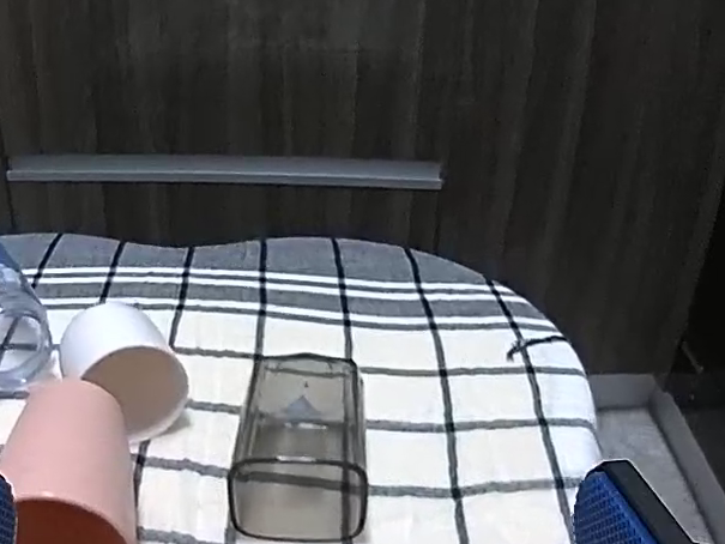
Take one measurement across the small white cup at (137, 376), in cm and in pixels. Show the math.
Actual size: about 8.3 cm
Opposite edges: (75, 317), (178, 416)
Apparent size = sqrt((178 - 75)^2 + (416 - 317)^2) = 143 px
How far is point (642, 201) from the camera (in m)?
0.953
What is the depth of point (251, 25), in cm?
86.9
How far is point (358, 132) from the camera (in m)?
0.933
